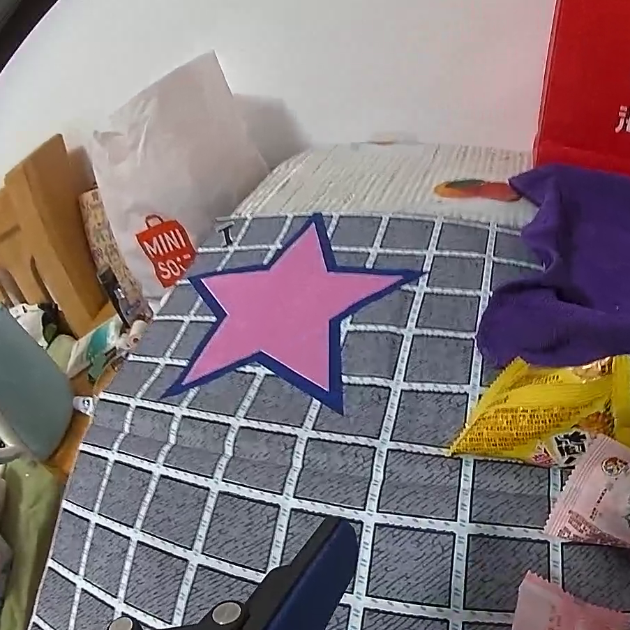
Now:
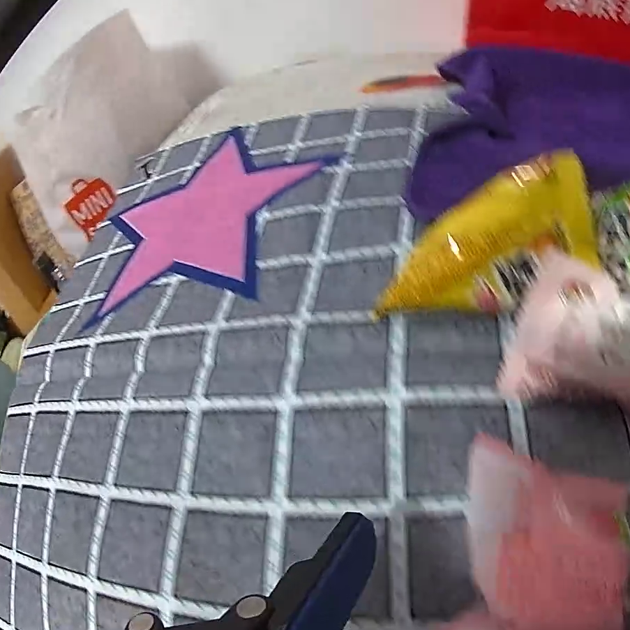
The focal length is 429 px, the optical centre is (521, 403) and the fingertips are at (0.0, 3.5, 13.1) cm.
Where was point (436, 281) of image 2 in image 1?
[503, 438]
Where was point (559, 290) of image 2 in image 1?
[601, 463]
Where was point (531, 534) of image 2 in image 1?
out of view
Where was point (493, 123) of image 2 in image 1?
[560, 283]
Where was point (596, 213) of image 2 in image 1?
out of view
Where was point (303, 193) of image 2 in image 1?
[383, 309]
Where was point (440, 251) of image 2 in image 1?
[509, 414]
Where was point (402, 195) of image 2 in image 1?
[475, 333]
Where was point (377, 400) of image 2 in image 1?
[447, 527]
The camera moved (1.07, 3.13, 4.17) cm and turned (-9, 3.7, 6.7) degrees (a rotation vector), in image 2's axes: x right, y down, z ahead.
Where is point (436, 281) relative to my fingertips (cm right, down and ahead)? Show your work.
Same point in image 1: (503, 438)
Lens distortion: small
Without the rotation = (503, 438) rotated by (9, -3.7, -6.7) degrees = (475, 374)
Disparity in y = 374 - 281 = 93 px
Pixels from centre = 374 - 403 = -29 px
Depth = (focal length * move down - pixels from centre * move ahead) / disparity = (429 * 3.13 - (-29) * 4.17) / 93 = (1342.77 - (-120.93)) / 93 = 1463.7 / 93 = 15.7 cm
Right of the camera: about -3.3 cm
Down from the camera: about -4.7 cm
Offset = (right, down, depth) - fingertips = (-3.3, -4.7, 15.7) - (0.0, 3.5, 13.1) = (-3.3, -8.2, 2.6) cm
If I closed now, would that point be between the fingertips? no
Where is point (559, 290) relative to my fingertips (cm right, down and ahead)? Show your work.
Same point in image 1: (601, 463)
Lens distortion: small
Without the rotation = (601, 463) rotated by (9, -3.7, -6.7) degrees = (575, 387)
Disparity in y = 387 - 290 = 97 px
Pixels from centre = 387 - 403 = -16 px
Depth = (focal length * move down - pixels from centre * move ahead) / disparity = (429 * 3.13 - (-16) * 4.17) / 97 = (1342.77 - (-66.72)) / 97 = 1409.49 / 97 = 14.5 cm
Right of the camera = (x - centre x) * depth / focal length = (559 - 521) * 14.5 / 429 = 1.3 cm
Down from the camera = (y - centre y) * depth / focal length = (290 - 403) * 14.5 / 429 = -3.8 cm
Offset = (right, down, depth) - fingertips = (1.3, -3.8, 14.5) - (0.0, 3.5, 13.1) = (1.3, -7.3, 1.4) cm
If I closed now, would that point be between the fingertips? no
